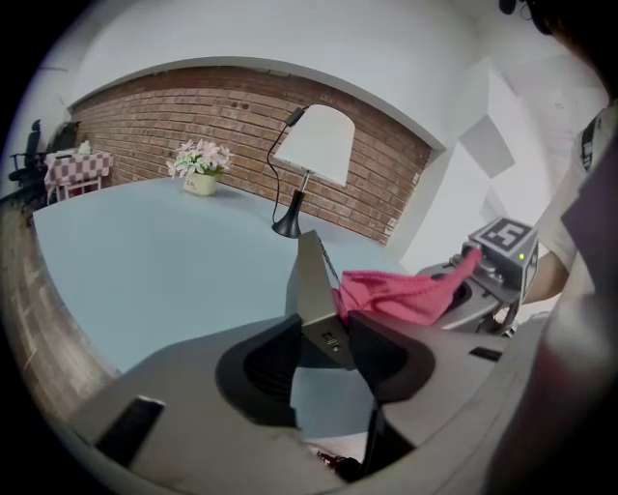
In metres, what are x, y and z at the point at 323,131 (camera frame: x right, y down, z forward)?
(0.019, -0.257, 0.281)

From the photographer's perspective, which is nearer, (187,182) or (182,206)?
(182,206)

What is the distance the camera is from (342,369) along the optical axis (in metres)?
0.146

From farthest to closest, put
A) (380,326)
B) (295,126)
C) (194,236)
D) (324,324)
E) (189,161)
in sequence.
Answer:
1. (189,161)
2. (295,126)
3. (194,236)
4. (324,324)
5. (380,326)

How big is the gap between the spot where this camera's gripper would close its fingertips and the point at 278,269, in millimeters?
188

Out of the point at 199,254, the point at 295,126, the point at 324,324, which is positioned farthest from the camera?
the point at 295,126

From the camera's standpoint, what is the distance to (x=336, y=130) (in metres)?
0.288

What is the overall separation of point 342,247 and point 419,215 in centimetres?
49.5

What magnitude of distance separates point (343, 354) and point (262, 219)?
43.9 cm

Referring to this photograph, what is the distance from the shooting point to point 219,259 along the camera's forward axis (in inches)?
9.17

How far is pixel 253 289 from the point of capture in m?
0.212

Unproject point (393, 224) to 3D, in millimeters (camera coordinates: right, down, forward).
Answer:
(478, -119, 827)

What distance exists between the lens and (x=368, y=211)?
0.792 metres

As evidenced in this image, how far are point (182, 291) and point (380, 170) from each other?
2.938 feet

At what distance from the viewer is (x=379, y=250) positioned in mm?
676

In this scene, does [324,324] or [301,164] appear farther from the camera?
[301,164]

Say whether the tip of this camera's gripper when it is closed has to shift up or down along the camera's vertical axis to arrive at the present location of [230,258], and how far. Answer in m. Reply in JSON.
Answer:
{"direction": "up", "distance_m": 0.026}

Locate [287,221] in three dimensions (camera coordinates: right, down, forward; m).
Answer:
(-0.084, -0.066, 0.424)

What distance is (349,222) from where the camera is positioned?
0.814 m

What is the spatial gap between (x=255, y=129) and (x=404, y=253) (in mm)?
1000

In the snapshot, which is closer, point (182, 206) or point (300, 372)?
point (300, 372)

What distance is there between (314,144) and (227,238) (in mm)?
285

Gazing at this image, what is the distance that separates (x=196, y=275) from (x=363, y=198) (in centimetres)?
79.0

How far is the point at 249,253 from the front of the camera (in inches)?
11.16

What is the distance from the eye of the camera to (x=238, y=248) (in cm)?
28.1

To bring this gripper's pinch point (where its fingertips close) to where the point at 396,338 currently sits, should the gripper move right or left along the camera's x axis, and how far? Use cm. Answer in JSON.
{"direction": "right", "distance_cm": 3.7}

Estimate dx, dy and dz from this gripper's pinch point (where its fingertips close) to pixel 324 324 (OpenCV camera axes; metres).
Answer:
(-0.001, 0.010, -0.004)
